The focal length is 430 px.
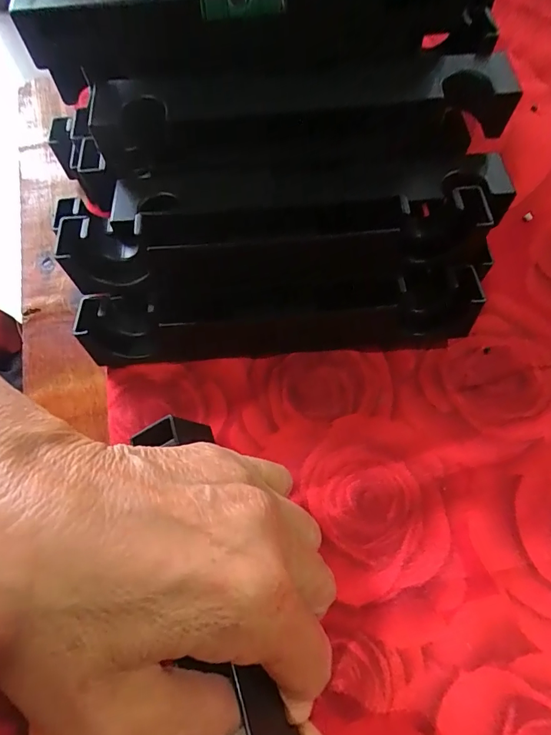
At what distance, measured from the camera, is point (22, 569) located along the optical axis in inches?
4.03

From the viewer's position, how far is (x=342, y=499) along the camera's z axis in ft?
0.64

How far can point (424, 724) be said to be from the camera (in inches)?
6.36

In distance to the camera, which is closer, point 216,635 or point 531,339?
point 216,635

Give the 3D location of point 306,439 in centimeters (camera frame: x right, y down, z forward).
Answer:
(1.5, 3.5, 21.2)

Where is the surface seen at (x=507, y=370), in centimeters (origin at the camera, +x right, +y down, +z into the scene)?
(11.9, 0.1, 22.0)

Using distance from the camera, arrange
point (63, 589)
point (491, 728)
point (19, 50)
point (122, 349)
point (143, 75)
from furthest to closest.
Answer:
point (19, 50) → point (122, 349) → point (143, 75) → point (491, 728) → point (63, 589)

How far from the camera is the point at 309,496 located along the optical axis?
0.20 meters

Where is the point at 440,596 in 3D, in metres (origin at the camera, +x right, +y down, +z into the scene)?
(0.068, 0.094, 0.176)

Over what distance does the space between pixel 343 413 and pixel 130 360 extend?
11.5cm

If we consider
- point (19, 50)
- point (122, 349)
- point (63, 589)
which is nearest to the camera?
point (63, 589)

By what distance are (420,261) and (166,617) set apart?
182 mm

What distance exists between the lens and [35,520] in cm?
10.9

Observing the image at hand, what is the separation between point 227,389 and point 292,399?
0.111 ft

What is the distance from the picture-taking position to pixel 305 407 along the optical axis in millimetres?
218

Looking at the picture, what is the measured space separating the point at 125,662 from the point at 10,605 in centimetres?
3.1

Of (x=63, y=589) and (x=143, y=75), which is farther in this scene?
(x=143, y=75)

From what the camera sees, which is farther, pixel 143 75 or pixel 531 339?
pixel 531 339

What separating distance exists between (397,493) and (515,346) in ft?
0.34

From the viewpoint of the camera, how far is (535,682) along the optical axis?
0.547 feet

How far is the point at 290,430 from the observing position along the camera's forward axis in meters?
0.21

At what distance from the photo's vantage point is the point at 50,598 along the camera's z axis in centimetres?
10.2

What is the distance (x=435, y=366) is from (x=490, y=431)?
0.04 m
